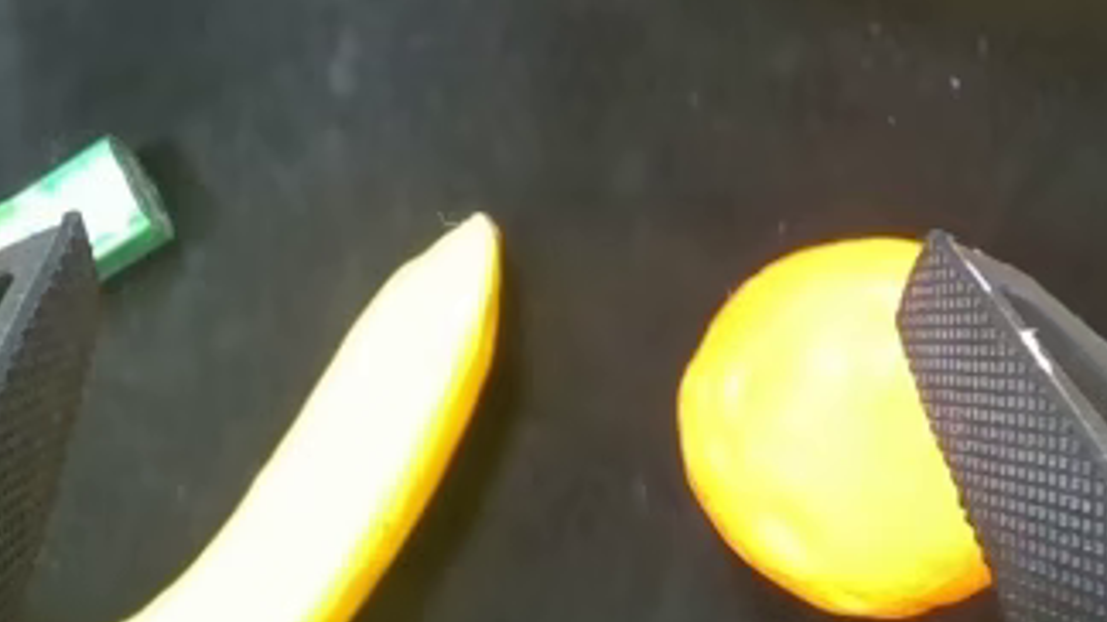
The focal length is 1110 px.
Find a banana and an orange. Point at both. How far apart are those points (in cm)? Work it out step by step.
Banana: pixel (288, 545), depth ≈ 23.7 cm
Orange: pixel (814, 432), depth ≈ 19.5 cm
Offset in the image plane ≈ 10.1 cm
Depth offset = 23.7 − 19.5 = 4.2 cm
Total distance = √(offset in the image plane² + depth offset²) = √(10.1² + 4.2²) = 10.9 cm
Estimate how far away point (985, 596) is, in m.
0.236
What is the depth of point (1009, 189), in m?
0.244
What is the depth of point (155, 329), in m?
0.297
